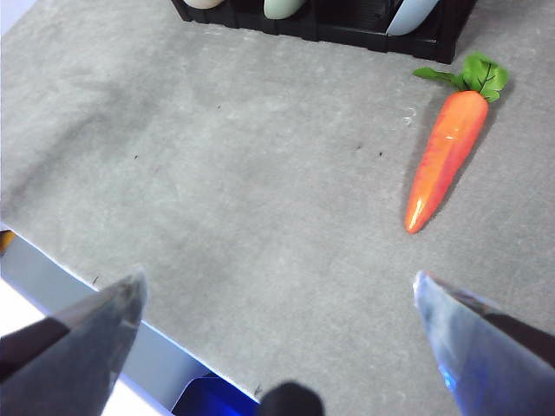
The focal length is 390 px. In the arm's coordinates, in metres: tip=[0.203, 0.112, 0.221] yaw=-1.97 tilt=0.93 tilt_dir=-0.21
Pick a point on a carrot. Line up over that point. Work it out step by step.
Carrot: pixel (463, 114)
Where the gripper would land: (347, 374)
Gap right in the image ≈ 0.123 m
Gap up in the image ≈ 0.203 m
Image right, in the arm's axes = (cos(yaw), sin(yaw)) = (cos(-1.97), sin(-1.97)) = (-0.389, -0.921)
Image up, in the arm's axes = (-sin(yaw), cos(yaw)) = (0.921, -0.389)
Move = gap right × image right + gap up × image up = 0.123 × (-0.389, -0.921) + 0.203 × (0.921, -0.389) = (0.139, -0.192) m
New position = tip + move = (0.203, 0.112) + (0.139, -0.192) = (0.342, -0.080) m
Length of the move = √(0.139² + (-0.192)²) = 0.237 m
Lined up already (within 0.02 m)? 0.237 ≥ 0.02, so no
